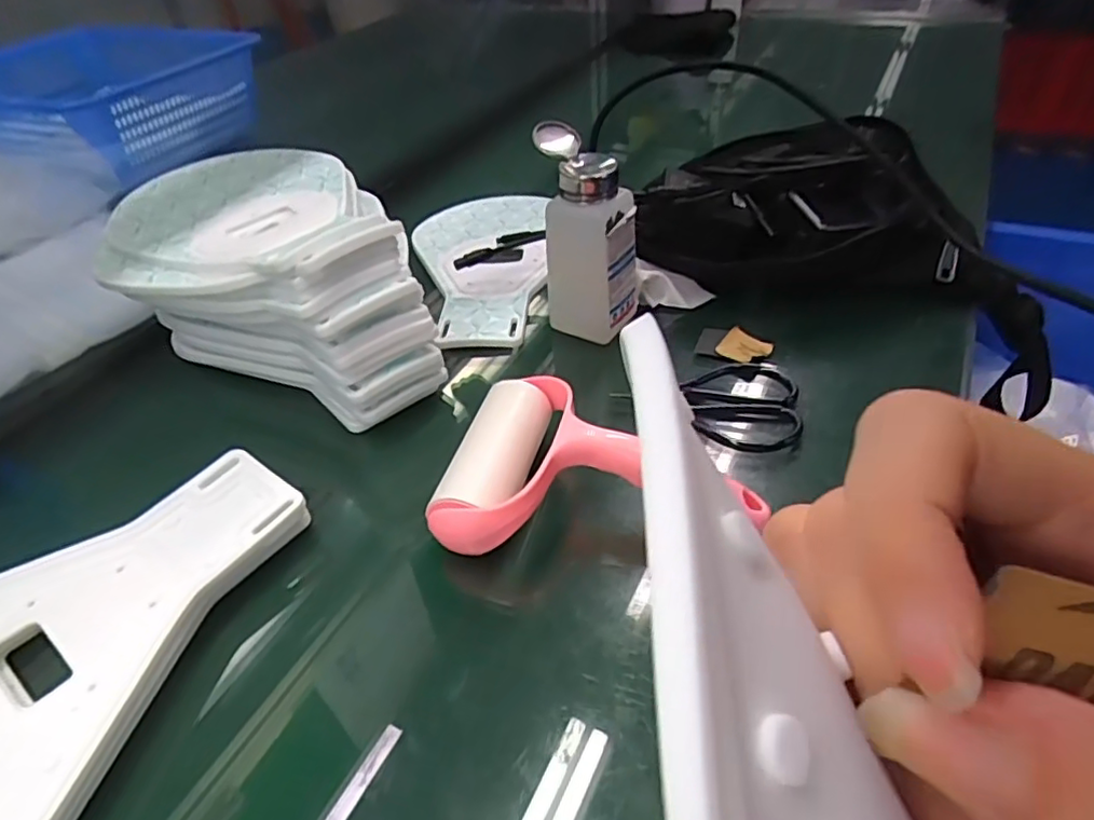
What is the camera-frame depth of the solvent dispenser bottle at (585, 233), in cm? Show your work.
Edges: (569, 125), (589, 342)
True size across the line of sight ≈ 15.8 cm
Size in pixels = √((589 − 569)² + (342 − 125)²) = 218 px
Focal length ≈ 650 px
Distance = focal length × true size / size in pixels = 650 × 15.8 / 218 = 47.1 cm
